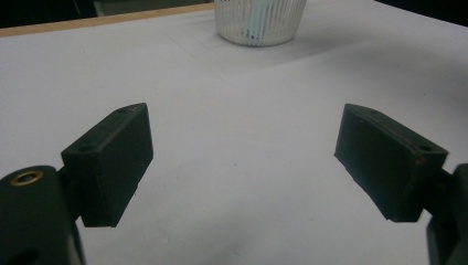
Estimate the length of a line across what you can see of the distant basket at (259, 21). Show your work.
True span ≈ 12.0 cm
Edge pixels: (215, 23), (299, 23)
Span in pixels = 299 - 215 = 84 px
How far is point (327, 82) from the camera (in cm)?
27.8
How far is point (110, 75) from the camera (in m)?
0.256
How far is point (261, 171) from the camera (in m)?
0.175
